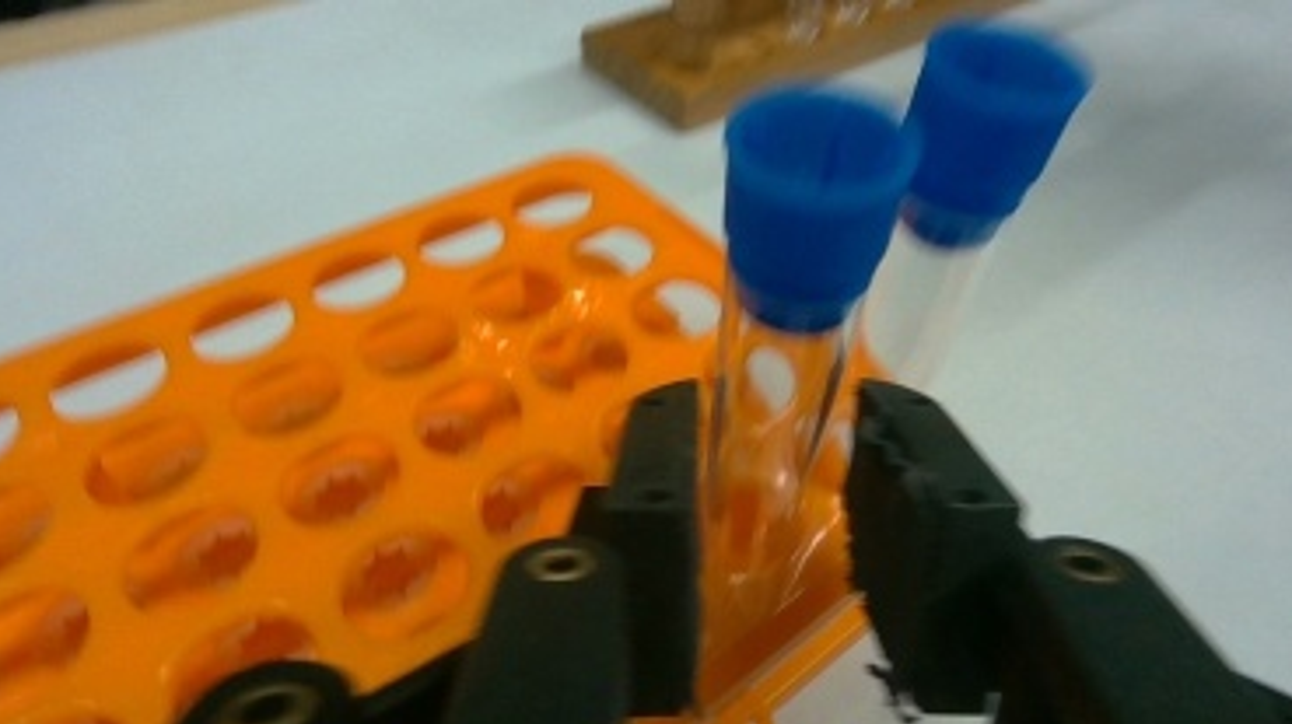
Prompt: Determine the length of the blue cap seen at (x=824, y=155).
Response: about 1.8 cm

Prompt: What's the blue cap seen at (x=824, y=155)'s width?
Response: about 1.3 cm

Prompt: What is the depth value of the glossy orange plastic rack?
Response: about 12.0 cm

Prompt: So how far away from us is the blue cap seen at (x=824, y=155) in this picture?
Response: about 5.9 cm

